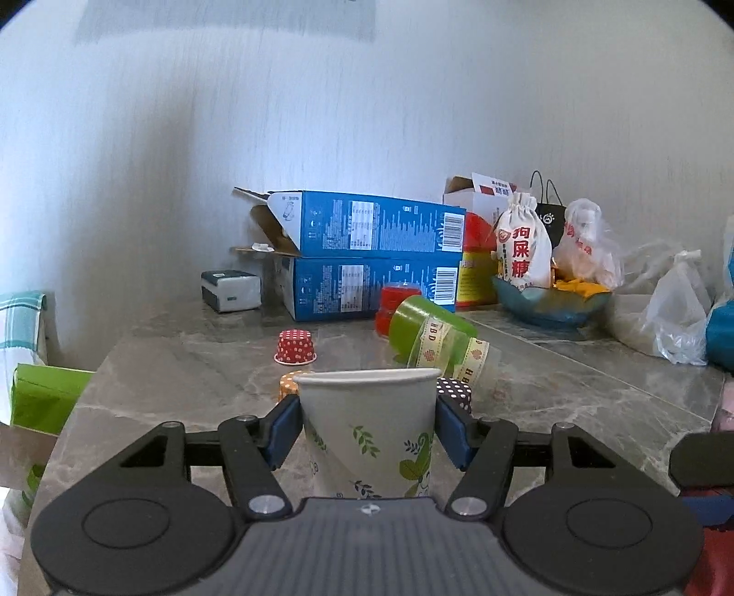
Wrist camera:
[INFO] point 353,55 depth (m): 0.678
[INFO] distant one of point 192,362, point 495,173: point 495,173
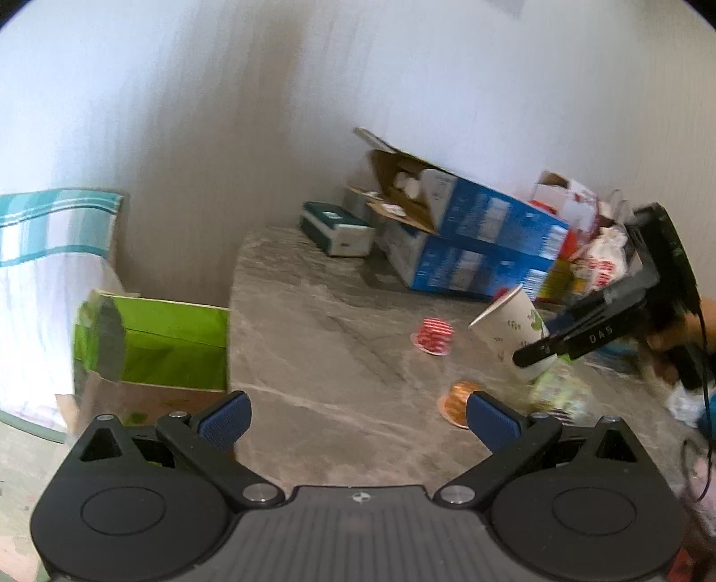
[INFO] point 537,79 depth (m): 0.623
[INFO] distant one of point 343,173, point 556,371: point 343,173
